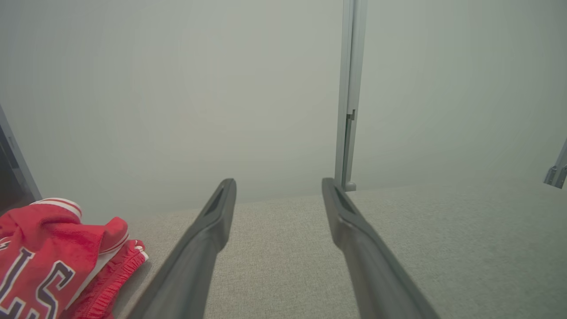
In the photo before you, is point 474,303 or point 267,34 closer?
point 474,303

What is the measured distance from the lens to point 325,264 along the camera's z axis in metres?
0.27

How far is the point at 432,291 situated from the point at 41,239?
388 mm

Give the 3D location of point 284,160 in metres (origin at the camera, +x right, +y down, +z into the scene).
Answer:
(0.009, 0.022, 0.719)

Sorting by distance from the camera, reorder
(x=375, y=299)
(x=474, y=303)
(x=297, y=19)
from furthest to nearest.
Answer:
(x=297, y=19), (x=474, y=303), (x=375, y=299)

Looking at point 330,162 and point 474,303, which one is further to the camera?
point 330,162

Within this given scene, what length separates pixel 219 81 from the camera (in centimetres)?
61.3

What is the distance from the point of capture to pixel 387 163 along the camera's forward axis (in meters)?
0.78

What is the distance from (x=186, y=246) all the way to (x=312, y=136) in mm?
652

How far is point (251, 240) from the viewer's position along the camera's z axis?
32.9cm

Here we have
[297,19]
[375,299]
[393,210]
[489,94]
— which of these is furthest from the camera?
[489,94]

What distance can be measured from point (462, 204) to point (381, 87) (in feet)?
1.38

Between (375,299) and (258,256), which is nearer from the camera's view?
(375,299)

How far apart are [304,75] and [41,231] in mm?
608

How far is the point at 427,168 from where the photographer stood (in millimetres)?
809

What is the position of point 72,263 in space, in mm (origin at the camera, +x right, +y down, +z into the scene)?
(-193, 102, 193)

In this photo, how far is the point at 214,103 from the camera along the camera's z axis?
0.63m

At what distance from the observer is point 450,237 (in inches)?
12.04

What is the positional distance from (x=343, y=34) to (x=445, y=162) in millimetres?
611

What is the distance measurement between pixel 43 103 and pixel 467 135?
1355 millimetres

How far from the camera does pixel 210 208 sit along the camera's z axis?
0.09 meters

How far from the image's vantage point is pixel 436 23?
633mm

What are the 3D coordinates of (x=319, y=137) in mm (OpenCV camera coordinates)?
(123, -51, 708)
